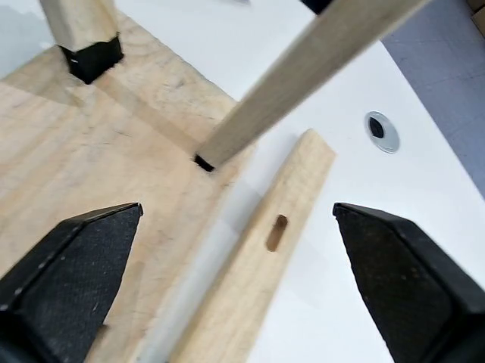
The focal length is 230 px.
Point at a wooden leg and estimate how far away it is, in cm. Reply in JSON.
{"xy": [83, 26], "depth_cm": 11.8}
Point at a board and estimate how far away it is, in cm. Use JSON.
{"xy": [111, 141], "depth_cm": 13.4}
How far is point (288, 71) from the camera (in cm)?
8.8
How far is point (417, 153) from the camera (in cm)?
29.6
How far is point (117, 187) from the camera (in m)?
0.128
